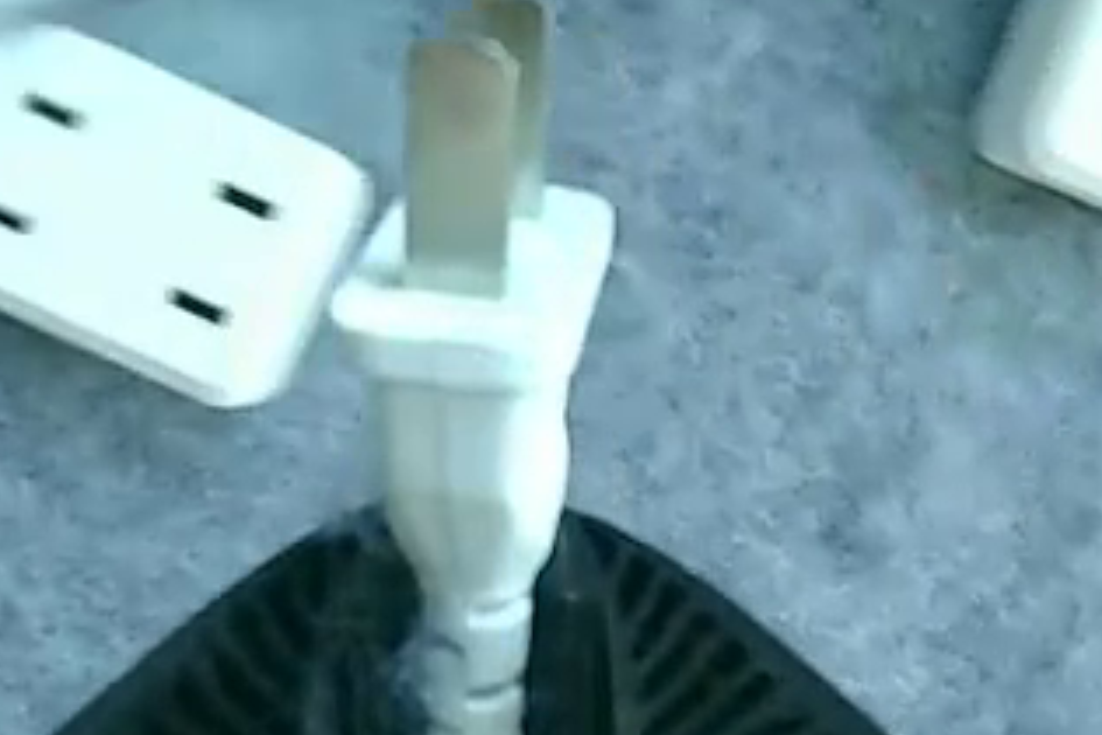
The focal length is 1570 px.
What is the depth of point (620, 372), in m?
0.183
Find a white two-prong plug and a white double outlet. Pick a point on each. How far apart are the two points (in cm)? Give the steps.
White two-prong plug: pixel (470, 341), depth ≈ 9.8 cm
White double outlet: pixel (99, 215), depth ≈ 16.1 cm
Offset across the image ≈ 4.4 cm
Depth offset = 16.1 - 9.8 = 6.3 cm
Straight-line distance = √(offset across the image² + depth offset²) = √(4.4² + 6.3²) = 7.7 cm
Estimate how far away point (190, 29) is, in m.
0.179
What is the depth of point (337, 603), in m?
0.113
